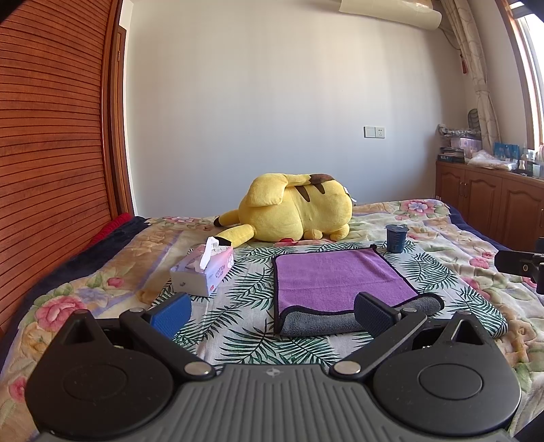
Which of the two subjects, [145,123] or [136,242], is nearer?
[136,242]

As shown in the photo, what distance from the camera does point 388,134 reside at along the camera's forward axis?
1615mm

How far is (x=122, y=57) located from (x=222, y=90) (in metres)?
0.935

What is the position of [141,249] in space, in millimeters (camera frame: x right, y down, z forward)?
(-397, 42, 683)

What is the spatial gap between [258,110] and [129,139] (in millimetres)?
1013

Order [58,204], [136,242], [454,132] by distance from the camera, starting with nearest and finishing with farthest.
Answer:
[58,204]
[136,242]
[454,132]

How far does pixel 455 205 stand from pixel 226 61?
1926 mm

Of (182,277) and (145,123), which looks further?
(145,123)

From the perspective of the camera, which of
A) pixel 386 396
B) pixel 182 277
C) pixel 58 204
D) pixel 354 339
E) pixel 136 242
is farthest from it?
pixel 136 242

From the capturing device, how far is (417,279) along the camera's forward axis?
481 mm

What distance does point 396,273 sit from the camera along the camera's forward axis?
0.509 metres

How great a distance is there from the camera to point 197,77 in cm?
148.0

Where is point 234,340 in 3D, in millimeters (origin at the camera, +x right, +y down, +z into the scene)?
(-59, 155, 349)

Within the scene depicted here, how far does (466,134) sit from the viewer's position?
135.5cm

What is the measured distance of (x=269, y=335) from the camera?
362mm

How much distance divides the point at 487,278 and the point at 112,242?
1.082 meters

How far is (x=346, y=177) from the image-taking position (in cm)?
172.5

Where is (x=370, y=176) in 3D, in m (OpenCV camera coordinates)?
(0.697, -0.426, 1.720)

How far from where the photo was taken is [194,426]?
0.128 feet

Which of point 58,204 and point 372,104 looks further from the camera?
point 372,104

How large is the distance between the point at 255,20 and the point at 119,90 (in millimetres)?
1133

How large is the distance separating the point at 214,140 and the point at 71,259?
1.333m

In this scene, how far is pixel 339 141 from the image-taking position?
1644mm
